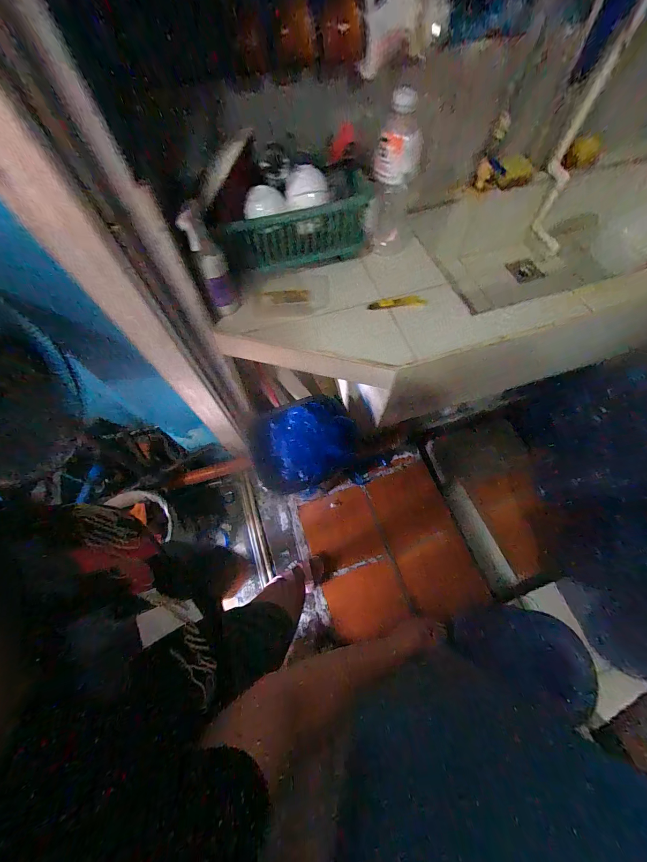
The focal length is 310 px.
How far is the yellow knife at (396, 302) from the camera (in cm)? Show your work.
Edges: (367, 306), (425, 300)
Physical size parallel to the image plane ≈ 14.6 cm
Size in the image = √((425 - 367)² + (306 - 300)²) = 58 px
Distance = focal length · physical size / size in the image = 310 · 14.6 / 58 = 78.0 cm
